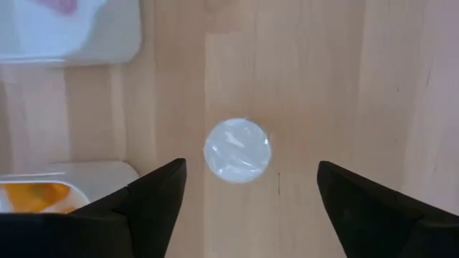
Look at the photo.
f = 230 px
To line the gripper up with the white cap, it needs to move 0.007 m left.
